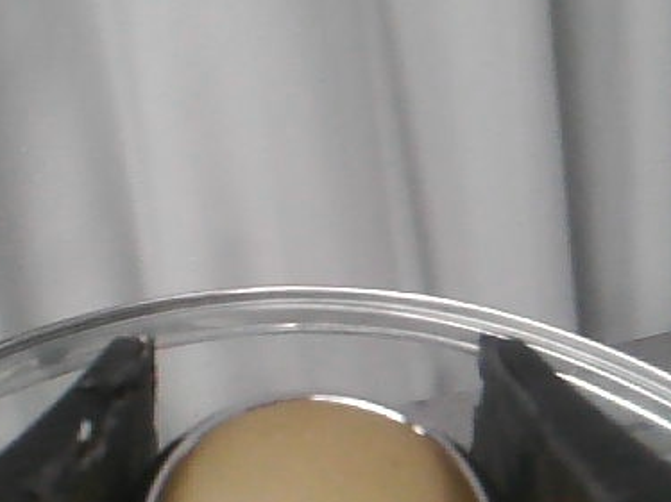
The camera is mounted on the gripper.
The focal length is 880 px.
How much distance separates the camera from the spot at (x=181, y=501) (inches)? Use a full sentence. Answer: Looking through the camera, the spot at (x=181, y=501) is about 3.8in away.
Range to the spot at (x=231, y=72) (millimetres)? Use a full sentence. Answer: From the lens, the spot at (x=231, y=72) is about 544mm away.
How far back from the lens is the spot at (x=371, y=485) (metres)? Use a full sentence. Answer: Seen from the camera, the spot at (x=371, y=485) lies at a depth of 0.099m.
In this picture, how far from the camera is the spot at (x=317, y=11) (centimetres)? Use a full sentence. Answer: Measured from the camera, the spot at (x=317, y=11) is 54.3cm away.
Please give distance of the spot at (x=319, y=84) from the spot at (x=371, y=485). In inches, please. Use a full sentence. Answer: The Euclidean distance from the spot at (x=319, y=84) to the spot at (x=371, y=485) measures 18.8in.
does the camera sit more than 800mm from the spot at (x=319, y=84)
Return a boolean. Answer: false
